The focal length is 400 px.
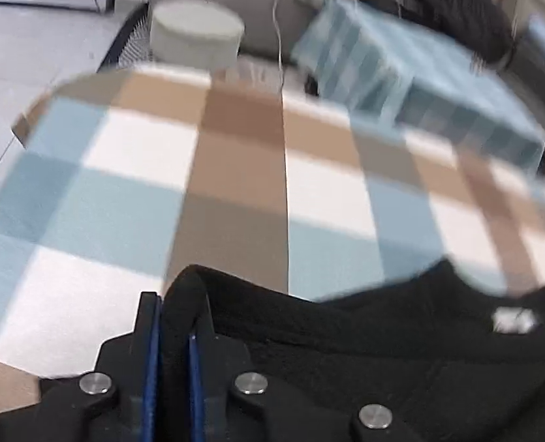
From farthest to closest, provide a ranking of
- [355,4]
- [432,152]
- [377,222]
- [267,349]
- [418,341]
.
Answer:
[355,4], [432,152], [377,222], [418,341], [267,349]

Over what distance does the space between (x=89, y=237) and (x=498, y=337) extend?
27.1cm

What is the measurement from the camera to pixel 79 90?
27.9 centimetres

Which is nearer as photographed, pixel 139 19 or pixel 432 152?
pixel 432 152

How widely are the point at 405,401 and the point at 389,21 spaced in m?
1.308

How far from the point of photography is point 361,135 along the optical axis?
13.89 inches

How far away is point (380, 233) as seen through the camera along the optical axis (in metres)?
0.274

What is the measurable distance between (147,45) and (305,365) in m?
1.381

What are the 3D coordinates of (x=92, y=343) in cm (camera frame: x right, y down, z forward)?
(-8.0, 5.8, 16.6)

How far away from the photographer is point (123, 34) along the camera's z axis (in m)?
1.338

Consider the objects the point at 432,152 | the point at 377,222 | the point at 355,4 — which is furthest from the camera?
the point at 355,4

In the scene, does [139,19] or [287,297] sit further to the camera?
[139,19]

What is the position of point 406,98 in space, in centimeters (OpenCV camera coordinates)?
(31.7, -26.7, 85.2)

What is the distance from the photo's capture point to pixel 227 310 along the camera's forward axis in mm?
179

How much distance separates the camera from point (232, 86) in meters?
0.339

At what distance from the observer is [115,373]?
79 millimetres

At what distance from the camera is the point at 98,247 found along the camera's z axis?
0.199m

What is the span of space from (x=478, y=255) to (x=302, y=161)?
16.7cm

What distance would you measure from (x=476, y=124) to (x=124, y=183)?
0.967 metres

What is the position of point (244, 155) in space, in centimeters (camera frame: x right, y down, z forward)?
(-1.9, -4.6, 27.9)

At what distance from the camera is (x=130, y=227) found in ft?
0.703

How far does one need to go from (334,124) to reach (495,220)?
18.3 centimetres
